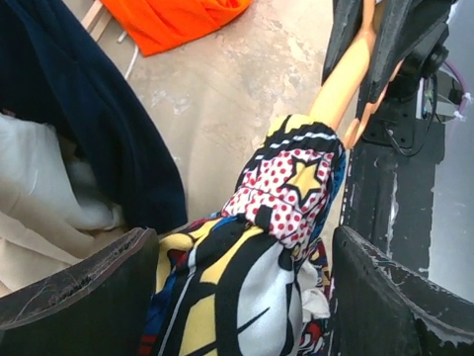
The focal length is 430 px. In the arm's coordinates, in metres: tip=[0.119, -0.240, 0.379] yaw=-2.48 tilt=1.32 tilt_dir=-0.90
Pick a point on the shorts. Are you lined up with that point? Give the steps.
Shorts: at (246, 291)
Where the gripper would land, going straight down: (243, 238)
Offset right in the image: about 0.002 m
Offset up in the image: about -0.023 m
Image right, in the arm's axes = (cos(yaw), sin(yaw)) = (cos(-2.48), sin(-2.48)) = (-0.789, -0.614)
Image up, in the arm's axes = (-sin(yaw), cos(yaw)) = (0.614, -0.789)
Move = offset right * image right + offset up * image up = 0.002 * (-0.789, -0.614) + (-0.023) * (0.614, -0.789) = (-0.016, 0.017) m
Goal = tip + move = (0.119, -0.240) + (-0.016, 0.017) = (0.103, -0.223) m
Length of the move = sqrt((-0.016)^2 + 0.017^2) = 0.023 m
Lined up (within 0.02 m)? 0.023 >= 0.02, so no
